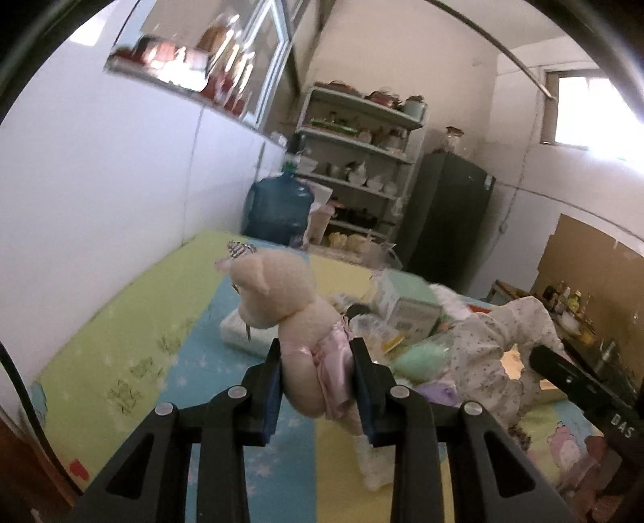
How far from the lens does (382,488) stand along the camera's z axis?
0.128 meters

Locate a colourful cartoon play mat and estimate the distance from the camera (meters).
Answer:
(161, 322), 0.222 meters

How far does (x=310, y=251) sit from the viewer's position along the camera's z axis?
1.064 metres

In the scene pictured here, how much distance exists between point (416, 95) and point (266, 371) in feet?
8.802

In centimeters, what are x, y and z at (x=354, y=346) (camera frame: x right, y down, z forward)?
(1.5, 2.8, 10.5)

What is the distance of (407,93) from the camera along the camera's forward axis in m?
1.769

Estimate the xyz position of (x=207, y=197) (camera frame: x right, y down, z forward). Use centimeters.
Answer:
(-25.6, -19.1, 50.1)

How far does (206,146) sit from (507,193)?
7.673 ft

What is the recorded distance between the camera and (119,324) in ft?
0.639

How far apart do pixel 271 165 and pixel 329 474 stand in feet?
4.385

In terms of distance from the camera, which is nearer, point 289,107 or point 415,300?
point 415,300

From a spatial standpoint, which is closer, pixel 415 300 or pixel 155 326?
pixel 155 326

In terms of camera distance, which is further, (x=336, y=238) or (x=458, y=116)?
(x=458, y=116)

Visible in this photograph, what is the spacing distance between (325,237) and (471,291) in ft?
4.810

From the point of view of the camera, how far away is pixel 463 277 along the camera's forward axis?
2.121 metres

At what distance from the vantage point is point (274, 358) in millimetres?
96

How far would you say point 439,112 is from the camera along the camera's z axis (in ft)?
6.034

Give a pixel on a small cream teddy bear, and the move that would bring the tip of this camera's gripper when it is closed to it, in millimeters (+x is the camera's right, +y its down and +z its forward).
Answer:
[278, 298], offset (-18, -27, -24)

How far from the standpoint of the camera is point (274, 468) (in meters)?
0.132
